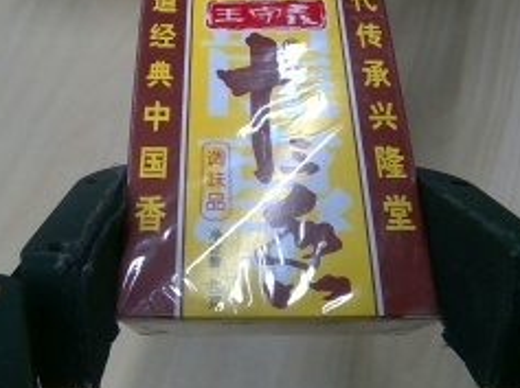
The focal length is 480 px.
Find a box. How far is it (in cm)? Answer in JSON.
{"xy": [277, 246], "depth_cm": 7.9}
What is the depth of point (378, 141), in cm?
8.7
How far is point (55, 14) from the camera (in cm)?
33.1
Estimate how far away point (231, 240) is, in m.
0.080
